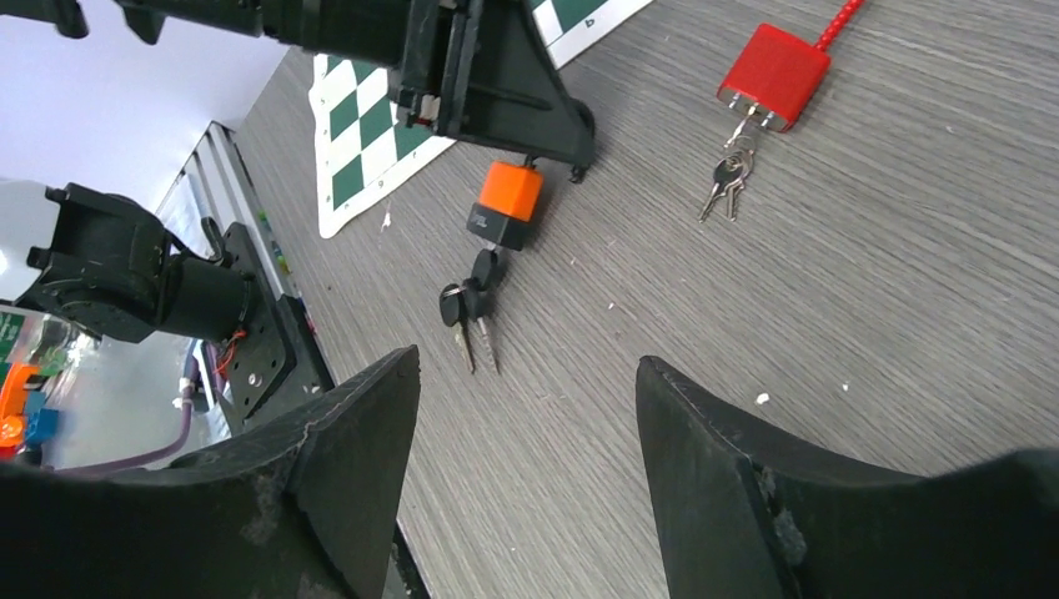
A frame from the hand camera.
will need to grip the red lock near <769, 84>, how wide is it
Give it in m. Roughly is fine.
0.03 meters
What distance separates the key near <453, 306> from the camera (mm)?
307 millimeters
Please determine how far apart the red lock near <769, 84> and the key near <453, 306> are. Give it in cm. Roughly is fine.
19 centimeters
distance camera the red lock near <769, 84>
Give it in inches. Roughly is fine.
9 inches
